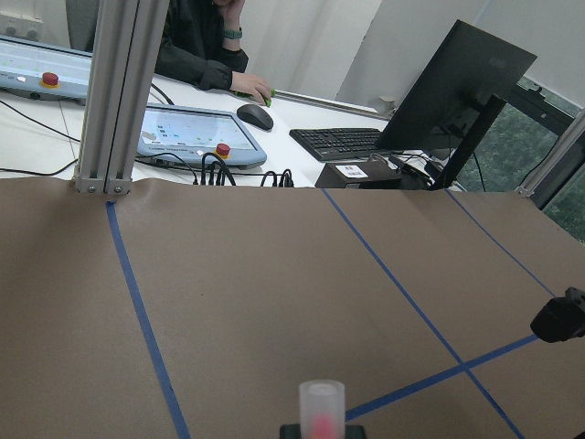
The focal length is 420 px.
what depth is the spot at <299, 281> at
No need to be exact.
59 centimetres, roughly.
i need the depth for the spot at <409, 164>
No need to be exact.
136 centimetres from the camera.
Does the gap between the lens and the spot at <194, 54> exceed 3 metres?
Nope.
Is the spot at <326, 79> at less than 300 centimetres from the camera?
Yep.
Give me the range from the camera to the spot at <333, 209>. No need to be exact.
Approximately 77 centimetres.
